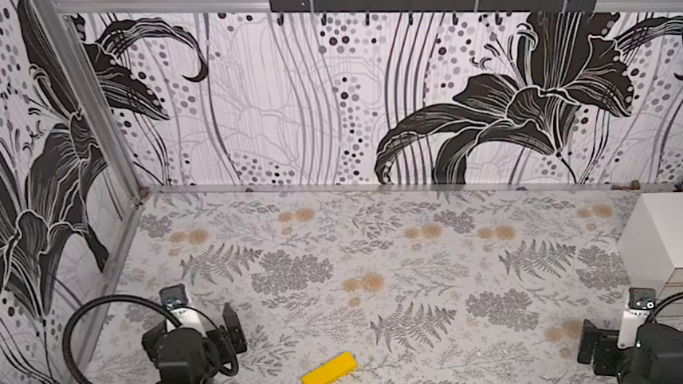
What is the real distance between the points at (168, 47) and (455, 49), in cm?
50.5
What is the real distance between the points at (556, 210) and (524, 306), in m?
0.255
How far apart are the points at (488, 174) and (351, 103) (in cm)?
34.4
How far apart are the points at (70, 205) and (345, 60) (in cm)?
56.0
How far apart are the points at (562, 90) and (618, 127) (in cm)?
15.9
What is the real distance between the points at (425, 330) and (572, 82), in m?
0.541
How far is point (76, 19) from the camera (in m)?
0.973
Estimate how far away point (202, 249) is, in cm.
113.6
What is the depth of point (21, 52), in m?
0.891
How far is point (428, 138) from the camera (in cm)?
119.3
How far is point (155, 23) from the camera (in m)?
0.982
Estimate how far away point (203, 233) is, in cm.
116.5
